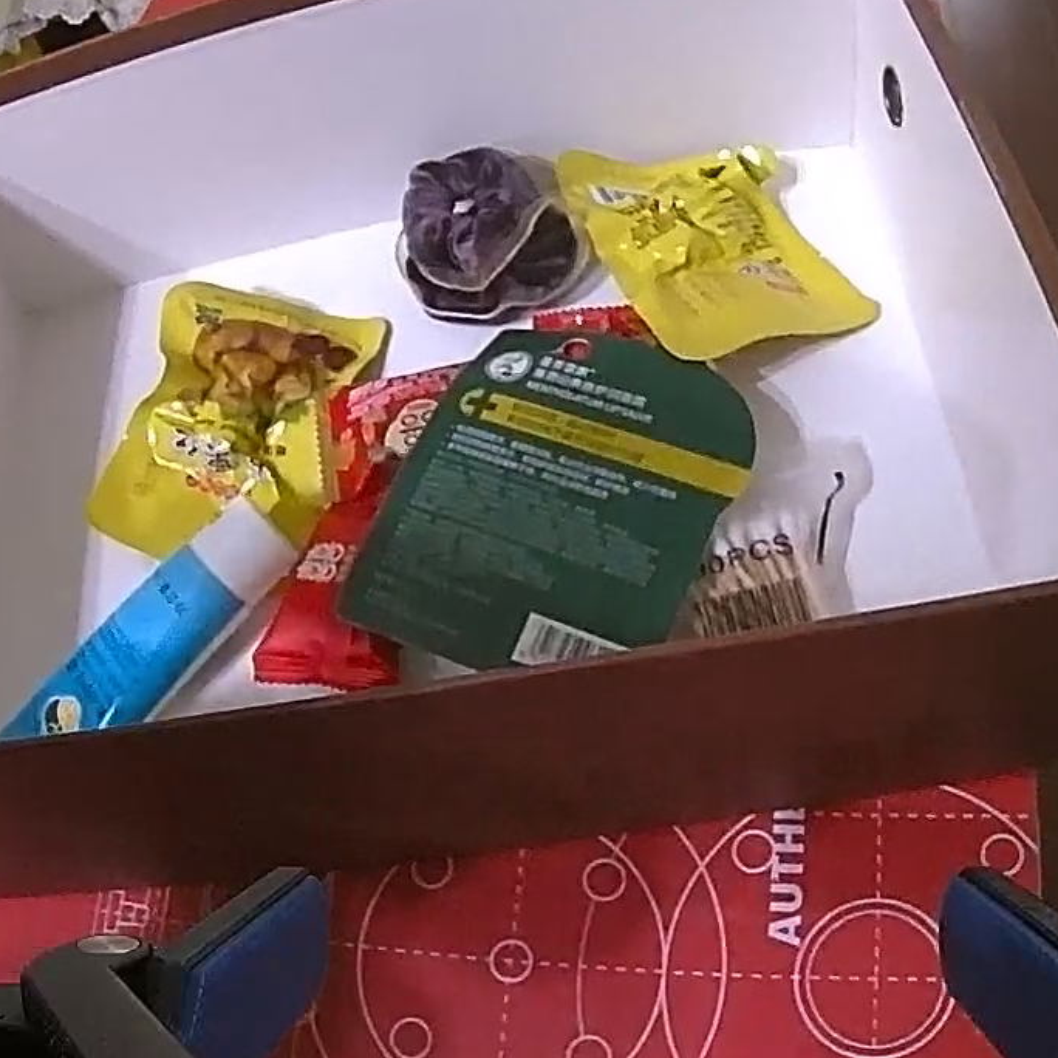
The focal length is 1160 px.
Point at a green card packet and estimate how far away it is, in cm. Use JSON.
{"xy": [545, 523], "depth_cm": 30.6}
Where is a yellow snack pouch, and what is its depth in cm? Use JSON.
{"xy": [707, 259], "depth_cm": 35.7}
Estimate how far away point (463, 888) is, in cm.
29.9
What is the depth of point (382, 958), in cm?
29.3
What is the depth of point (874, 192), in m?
0.38
